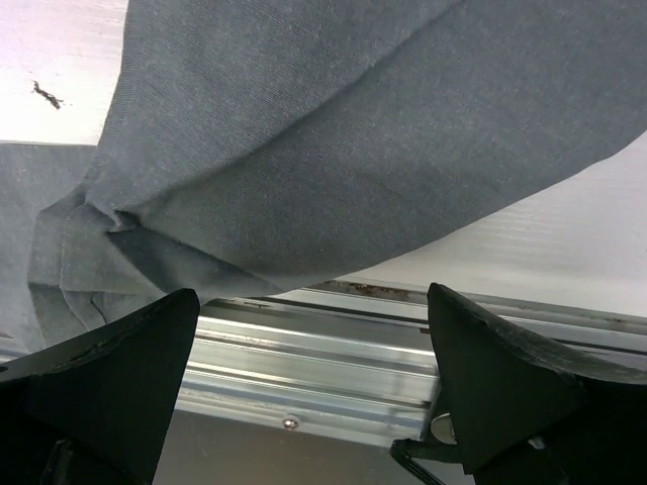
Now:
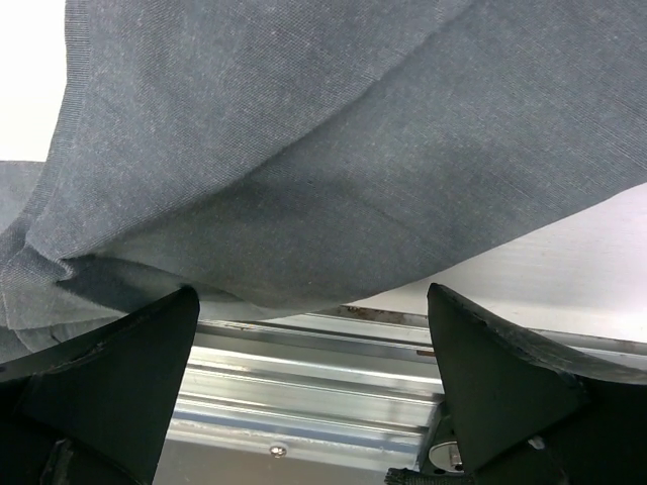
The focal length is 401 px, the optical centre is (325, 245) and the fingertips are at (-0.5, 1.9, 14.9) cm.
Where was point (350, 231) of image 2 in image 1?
[355, 202]
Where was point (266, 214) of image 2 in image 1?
[284, 184]
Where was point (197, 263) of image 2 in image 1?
[225, 234]
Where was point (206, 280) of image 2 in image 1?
[231, 254]
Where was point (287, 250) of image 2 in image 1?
[302, 217]
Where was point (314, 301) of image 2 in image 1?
[326, 270]
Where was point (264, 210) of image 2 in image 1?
[282, 181]
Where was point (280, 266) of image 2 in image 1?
[296, 233]
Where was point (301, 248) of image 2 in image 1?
[314, 216]
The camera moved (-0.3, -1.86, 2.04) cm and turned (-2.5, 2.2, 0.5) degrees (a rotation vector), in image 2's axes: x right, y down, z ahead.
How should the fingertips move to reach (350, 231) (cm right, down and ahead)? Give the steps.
In image 1: (355, 202)
Lens distortion: small
With the camera's turn undone = (355, 202) rotated by (2.5, -2.2, -0.5) degrees = (339, 184)
Parallax in y = 184 - 231 = -47 px
Pixels from centre = 184 - 245 = -61 px
Depth = (focal length * move down - pixels from centre * move ahead) / parallax = (401 * (-1.86) - (-61) * 2.04) / (-47) = (-745.86 - (-124.44)) / (-47) = -621.42 / (-47) = 13.2 cm
Right of the camera = (x - centre x) * depth / focal length = (350 - 325) * 13.2 / 401 = 0.8 cm
Down from the camera = (y - centre y) * depth / focal length = (231 - 245) * 13.2 / 401 = -0.5 cm
Offset = (right, down, depth) - fingertips = (0.8, -0.5, 13.2) - (-0.5, 1.9, 14.9) = (1.3, -2.4, -1.7) cm
Is that point where the fingertips would close? no
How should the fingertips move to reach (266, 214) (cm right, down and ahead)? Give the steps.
In image 1: (284, 184)
Lens distortion: small
With the camera's turn undone = (284, 184) rotated by (2.5, -2.2, -0.5) degrees = (267, 166)
Parallax in y = 166 - 214 = -48 px
Pixels from centre = 166 - 245 = -79 px
Depth = (focal length * move down - pixels from centre * move ahead) / parallax = (401 * (-1.86) - (-79) * 2.04) / (-48) = (-745.86 - (-161.16)) / (-48) = -584.7 / (-48) = 12.2 cm
Right of the camera = (x - centre x) * depth / focal length = (266 - 325) * 12.2 / 401 = -1.8 cm
Down from the camera = (y - centre y) * depth / focal length = (214 - 245) * 12.2 / 401 = -0.9 cm
Offset = (right, down, depth) - fingertips = (-1.8, -0.9, 12.2) - (-0.5, 1.9, 14.9) = (-1.3, -2.8, -2.7) cm
Is that point where the fingertips would close? no
